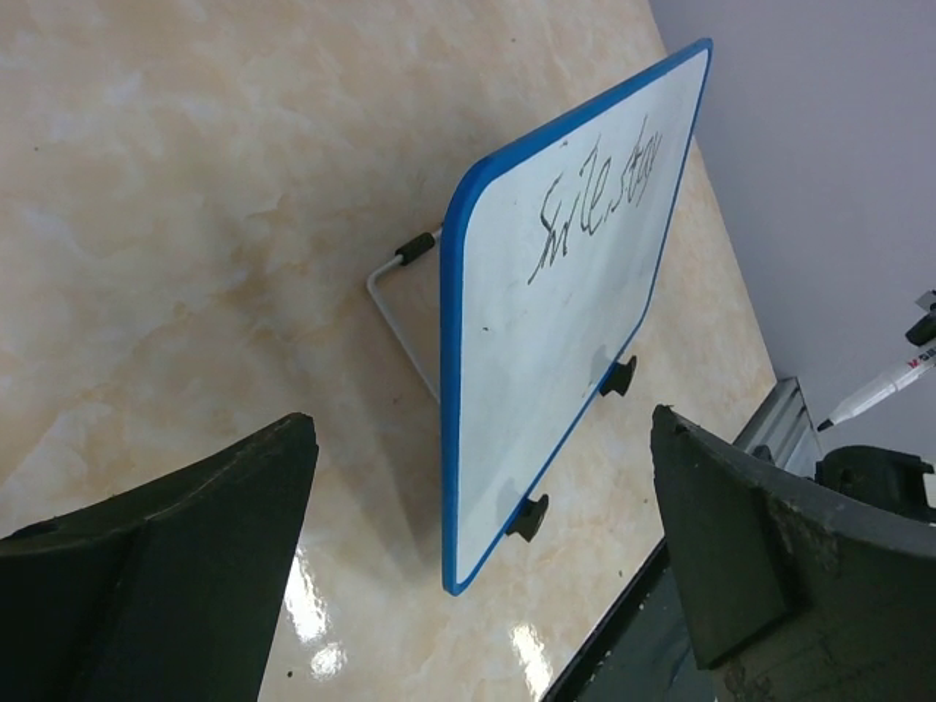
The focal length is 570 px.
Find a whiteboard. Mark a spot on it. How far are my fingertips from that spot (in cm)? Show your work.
Where the fingertips would meet: at (479, 425), depth ≈ 14.9 cm
Whiteboard: at (557, 220), depth ≈ 21.6 cm
Forward = object depth - fingertip depth = 21.6 - 14.9 = 6.7 cm
Right of the fingertips ≈ 3.0 cm
Down from the fingertips ≈ -6.9 cm
Total distance = √(forward² + right² + down²) = √(6.7² + 3.0² + (-6.9)²) = 10.1 cm
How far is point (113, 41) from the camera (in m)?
0.235
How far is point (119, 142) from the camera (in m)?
0.230
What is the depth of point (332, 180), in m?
0.305
